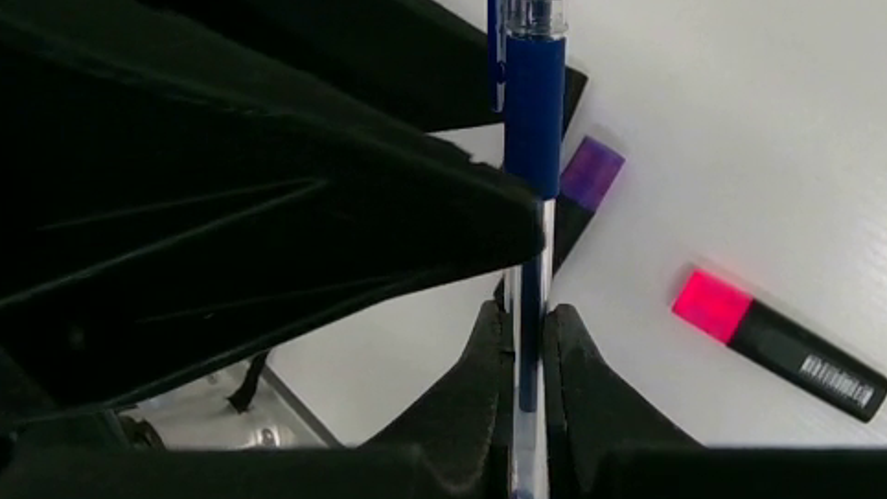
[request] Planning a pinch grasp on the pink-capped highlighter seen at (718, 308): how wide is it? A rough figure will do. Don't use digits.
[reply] twenty-five millimetres
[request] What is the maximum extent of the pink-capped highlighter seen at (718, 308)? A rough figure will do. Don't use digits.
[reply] one hundred six millimetres
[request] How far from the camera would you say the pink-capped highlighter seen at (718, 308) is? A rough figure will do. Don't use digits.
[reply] three hundred fifty-eight millimetres
